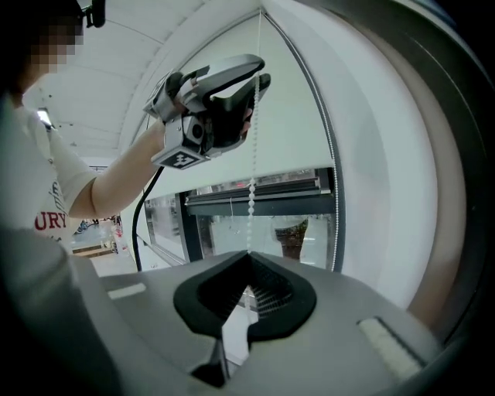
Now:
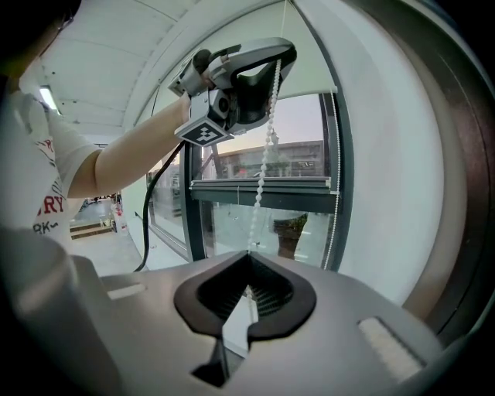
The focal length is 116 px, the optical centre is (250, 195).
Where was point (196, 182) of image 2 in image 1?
[191, 198]
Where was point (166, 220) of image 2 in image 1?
[166, 238]
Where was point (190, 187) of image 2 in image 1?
[186, 203]
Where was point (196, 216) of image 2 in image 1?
[194, 231]
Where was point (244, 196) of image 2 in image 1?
[238, 207]
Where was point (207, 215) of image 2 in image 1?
[206, 231]
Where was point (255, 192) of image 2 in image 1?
[248, 201]
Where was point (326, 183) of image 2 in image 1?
[315, 184]
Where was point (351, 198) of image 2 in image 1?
[343, 195]
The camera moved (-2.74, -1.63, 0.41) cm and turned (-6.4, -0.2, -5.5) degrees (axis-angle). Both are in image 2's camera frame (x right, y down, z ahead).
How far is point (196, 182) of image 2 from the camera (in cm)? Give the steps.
In image 1: (191, 198)
Lens distortion: small
With the camera's turn undone = (191, 198) rotated by (6.4, 0.2, 5.5) degrees = (192, 179)
Parallax in x = 192 - 196 = -4 px, too small to triangulate
Estimated depth ~ 69.8 cm
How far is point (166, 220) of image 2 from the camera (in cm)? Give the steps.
In image 1: (166, 238)
Lens distortion: too large to triangulate
Estimated depth ~ 131.7 cm
